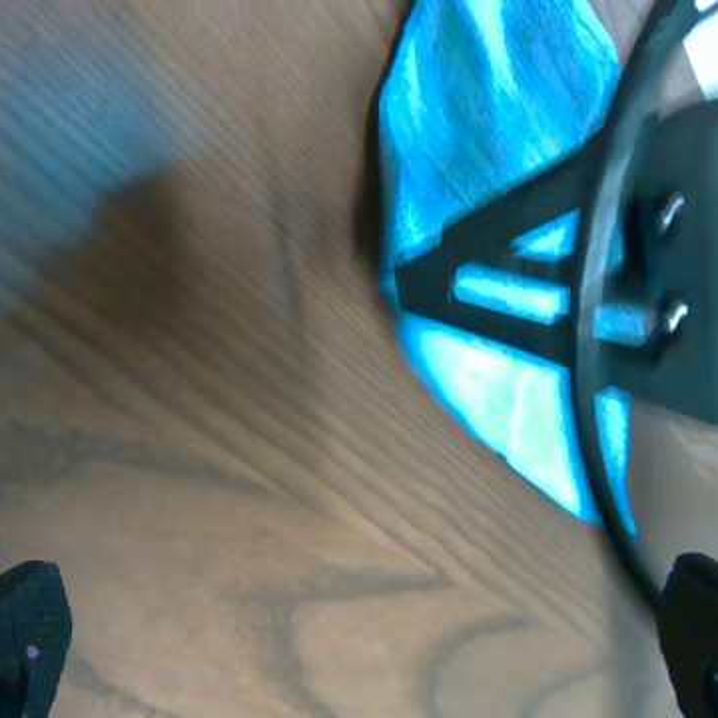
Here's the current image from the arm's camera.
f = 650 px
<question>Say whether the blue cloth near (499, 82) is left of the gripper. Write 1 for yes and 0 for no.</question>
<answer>0</answer>
